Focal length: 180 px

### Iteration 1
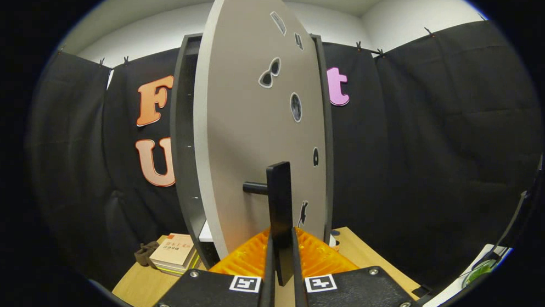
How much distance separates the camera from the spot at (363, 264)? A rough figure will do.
49 centimeters.

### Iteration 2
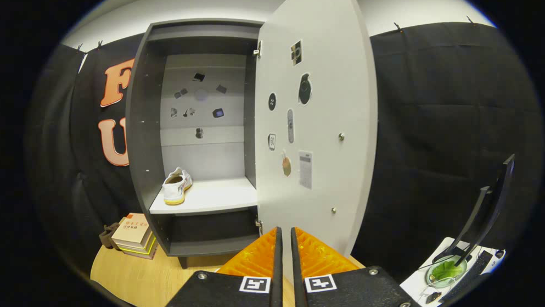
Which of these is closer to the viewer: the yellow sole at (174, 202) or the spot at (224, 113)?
The yellow sole at (174, 202).
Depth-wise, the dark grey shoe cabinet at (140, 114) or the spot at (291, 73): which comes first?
The spot at (291, 73).
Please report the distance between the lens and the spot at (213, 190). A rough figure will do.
57 centimeters.
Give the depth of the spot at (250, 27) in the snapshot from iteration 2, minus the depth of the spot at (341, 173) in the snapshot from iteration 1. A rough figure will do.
-50 centimeters.

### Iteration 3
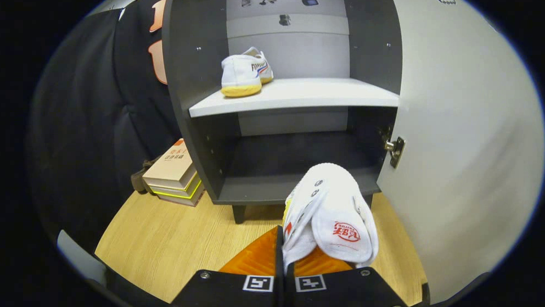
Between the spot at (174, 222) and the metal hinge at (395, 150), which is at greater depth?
The spot at (174, 222).
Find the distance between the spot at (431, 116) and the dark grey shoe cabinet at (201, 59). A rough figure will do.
37 centimeters.
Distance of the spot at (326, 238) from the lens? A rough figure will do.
10 centimeters.

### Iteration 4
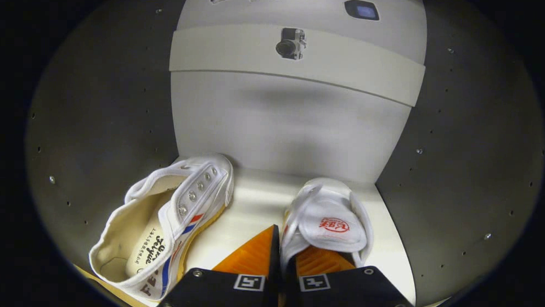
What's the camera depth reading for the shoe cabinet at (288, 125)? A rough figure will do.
22 centimeters.
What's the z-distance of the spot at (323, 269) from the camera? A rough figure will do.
8 centimeters.
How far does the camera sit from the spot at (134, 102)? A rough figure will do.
15 centimeters.

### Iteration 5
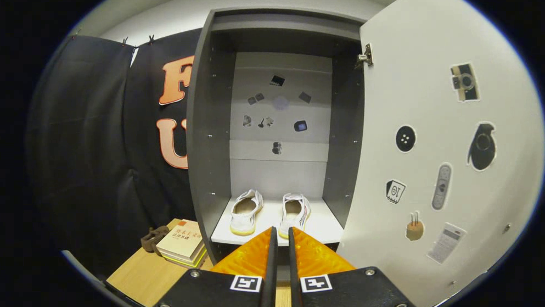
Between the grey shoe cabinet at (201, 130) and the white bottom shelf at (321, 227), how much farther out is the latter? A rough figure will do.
9 centimeters.
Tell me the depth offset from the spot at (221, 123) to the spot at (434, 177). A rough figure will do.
-35 centimeters.

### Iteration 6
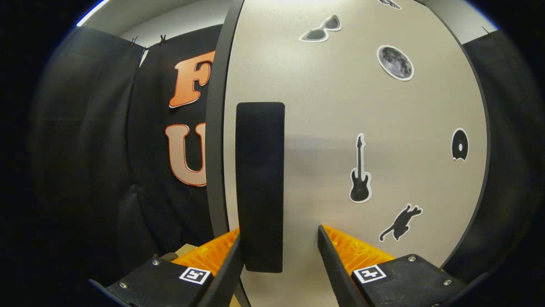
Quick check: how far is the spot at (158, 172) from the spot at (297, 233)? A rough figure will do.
76 centimeters.
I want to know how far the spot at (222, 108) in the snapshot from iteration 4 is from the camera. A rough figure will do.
22 centimeters.
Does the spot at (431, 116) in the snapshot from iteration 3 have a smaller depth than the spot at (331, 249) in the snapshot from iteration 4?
No.
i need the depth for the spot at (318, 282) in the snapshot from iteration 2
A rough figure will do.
6 centimeters.
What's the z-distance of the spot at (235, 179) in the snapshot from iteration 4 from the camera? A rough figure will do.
25 centimeters.
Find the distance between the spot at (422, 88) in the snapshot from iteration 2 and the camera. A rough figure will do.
60 centimeters.
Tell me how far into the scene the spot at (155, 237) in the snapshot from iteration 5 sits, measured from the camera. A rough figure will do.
60 centimeters.
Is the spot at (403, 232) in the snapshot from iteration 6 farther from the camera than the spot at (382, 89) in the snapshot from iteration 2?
No.
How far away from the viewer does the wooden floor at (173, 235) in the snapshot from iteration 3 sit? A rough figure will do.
37 centimeters.
